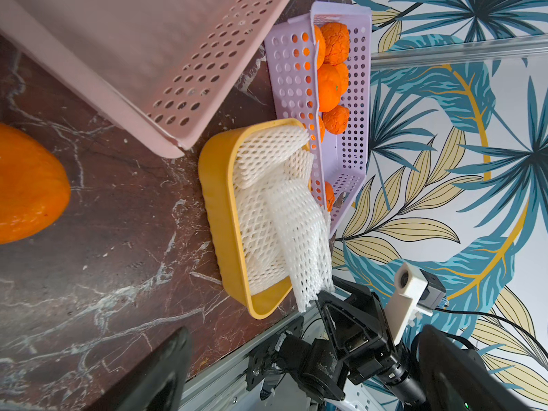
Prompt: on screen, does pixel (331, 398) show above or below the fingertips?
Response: Pixel (331, 398) appears below the fingertips in the photo.

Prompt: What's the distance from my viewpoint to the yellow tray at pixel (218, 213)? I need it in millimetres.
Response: That's 256 millimeters.

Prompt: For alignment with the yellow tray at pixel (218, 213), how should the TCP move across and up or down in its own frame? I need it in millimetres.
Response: Shift 95 millimeters to the left and 36 millimeters down.

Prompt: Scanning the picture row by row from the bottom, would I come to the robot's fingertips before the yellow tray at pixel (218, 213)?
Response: Yes.

